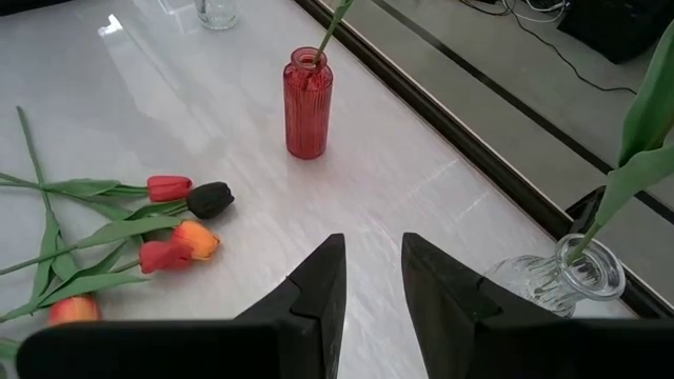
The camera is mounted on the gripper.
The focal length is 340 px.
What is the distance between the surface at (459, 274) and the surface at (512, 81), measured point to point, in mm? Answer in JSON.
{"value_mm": 2229}
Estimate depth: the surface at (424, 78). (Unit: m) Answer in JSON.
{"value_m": 1.93}
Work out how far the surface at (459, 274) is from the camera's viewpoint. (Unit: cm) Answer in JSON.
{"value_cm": 8}
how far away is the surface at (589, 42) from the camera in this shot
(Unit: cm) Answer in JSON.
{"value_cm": 220}
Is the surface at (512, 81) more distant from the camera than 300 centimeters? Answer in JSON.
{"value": false}
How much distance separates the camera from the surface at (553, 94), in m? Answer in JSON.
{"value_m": 1.94}
